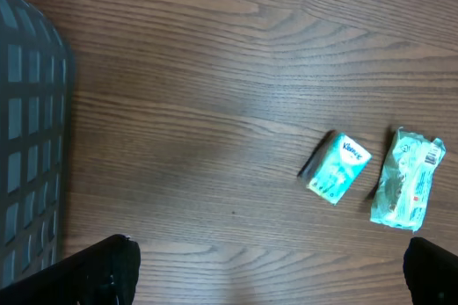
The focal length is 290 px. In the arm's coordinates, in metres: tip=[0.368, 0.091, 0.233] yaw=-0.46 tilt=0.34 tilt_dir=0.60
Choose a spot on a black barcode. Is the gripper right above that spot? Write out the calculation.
Black barcode: at (431, 158)
Spot straight below the gripper: (233, 142)
Offset right in the picture ~ 0.240 m
Offset up in the picture ~ -0.020 m
Picture right, in the arm's axes = (cos(yaw), sin(yaw)) = (cos(-0.46), sin(-0.46)) = (0.896, -0.444)
Picture up, in the arm's axes = (-sin(yaw), cos(yaw)) = (0.444, 0.896)
Move = offset right * picture right + offset up * picture up = 0.240 * (0.896, -0.444) + (-0.020) * (0.444, 0.896) = (0.206, -0.124) m
New position = tip + move = (0.368, 0.091) + (0.206, -0.124) = (0.574, -0.033) m
Length of the move = sqrt(0.206**2 + (-0.124)**2) = 0.240 m
Lined up (within 0.02 m)? 0.240 >= 0.02, so no
